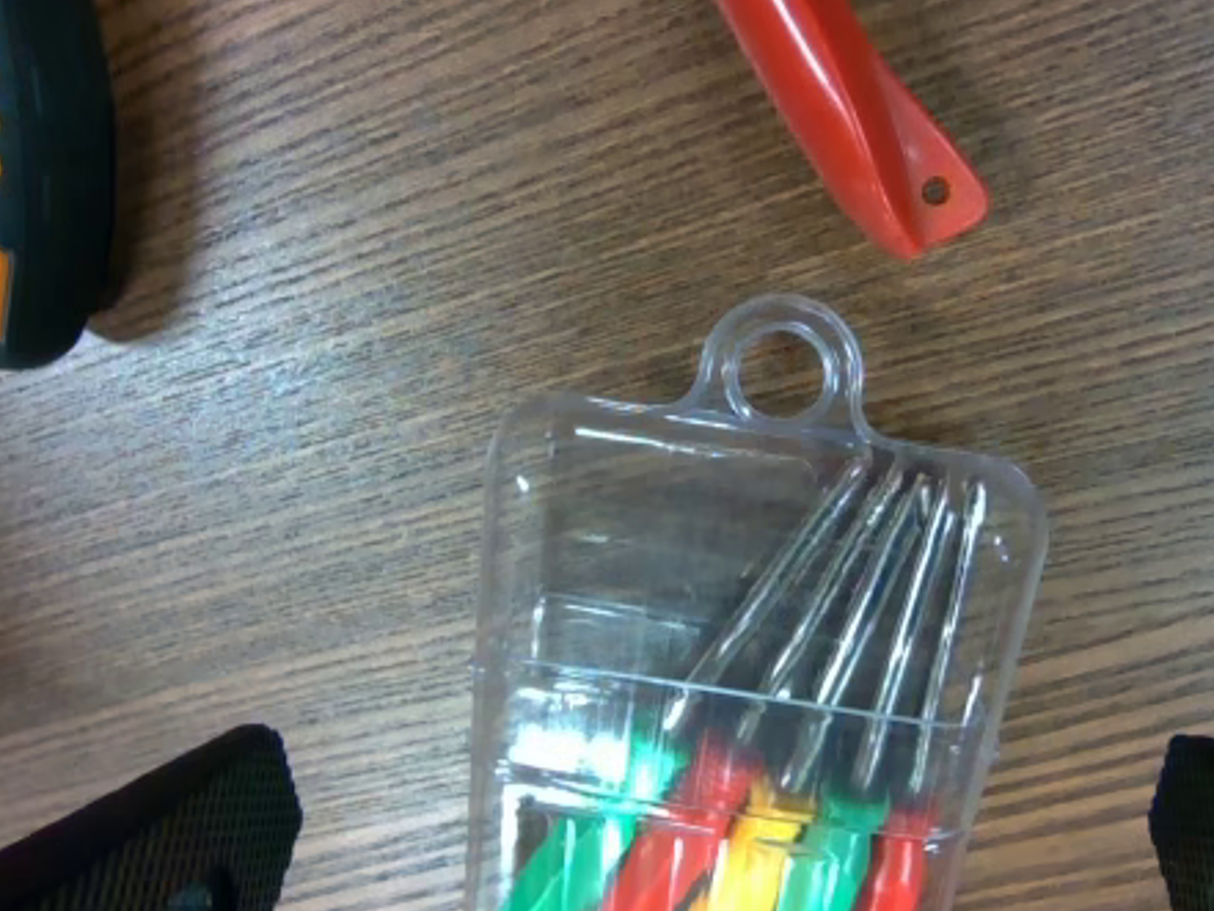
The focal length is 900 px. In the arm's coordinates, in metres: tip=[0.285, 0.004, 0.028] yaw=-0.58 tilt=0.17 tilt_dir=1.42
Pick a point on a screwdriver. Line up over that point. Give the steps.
Screwdriver: pixel (896, 876)
Spot straight below the gripper: (746, 610)
Gap right in the image ~ 0.024 m
Gap up in the image ~ -0.040 m
Image right, in the arm's axes = (cos(yaw), sin(yaw)) = (cos(-0.58), sin(-0.58)) = (0.836, -0.548)
Image up, in the arm's axes = (-sin(yaw), cos(yaw)) = (0.548, 0.836)
Move = gap right * image right + gap up * image up = 0.024 * (0.836, -0.548) + (-0.040) * (0.548, 0.836) = (-0.002, -0.047) m
Goal = tip + move = (0.285, 0.004) + (-0.002, -0.047) = (0.283, -0.043) m
Length of the move = sqrt((-0.002)**2 + (-0.047)**2) = 0.047 m
Lined up before moving (within 0.02 m)? 0.047 >= 0.02, so no
